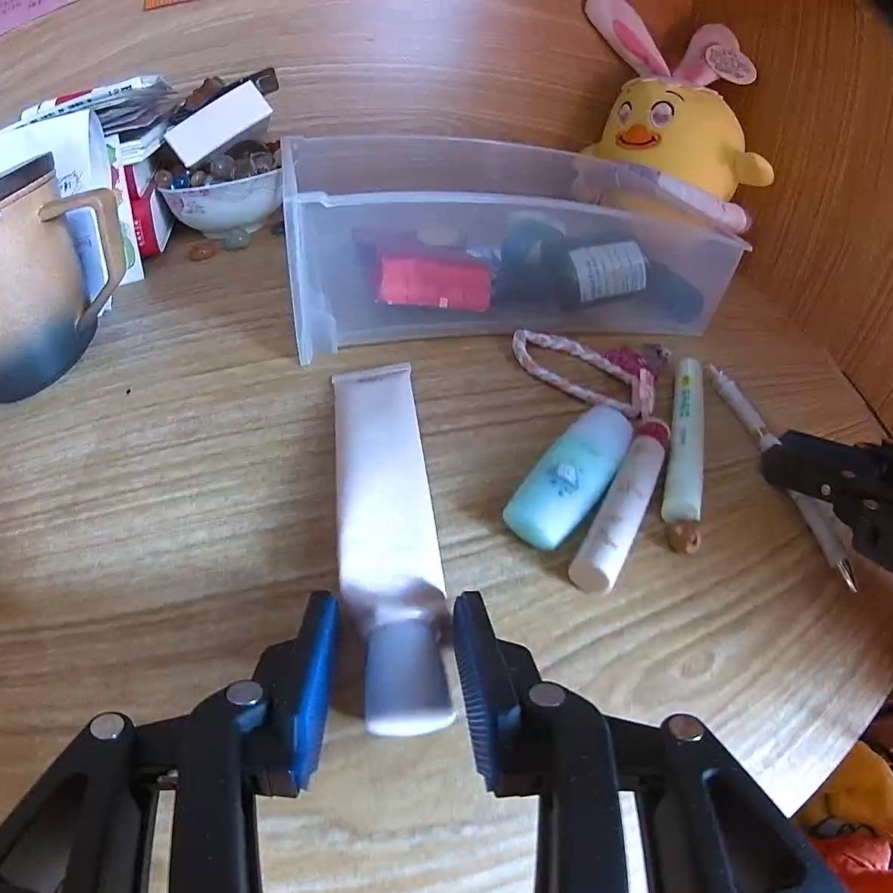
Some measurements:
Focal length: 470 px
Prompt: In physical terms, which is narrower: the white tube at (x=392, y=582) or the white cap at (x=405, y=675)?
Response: the white cap

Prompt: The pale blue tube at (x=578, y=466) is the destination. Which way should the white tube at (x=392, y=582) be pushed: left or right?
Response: right

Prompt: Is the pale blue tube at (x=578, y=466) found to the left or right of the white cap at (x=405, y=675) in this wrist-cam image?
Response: right

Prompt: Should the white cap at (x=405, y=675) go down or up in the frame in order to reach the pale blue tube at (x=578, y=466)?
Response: up

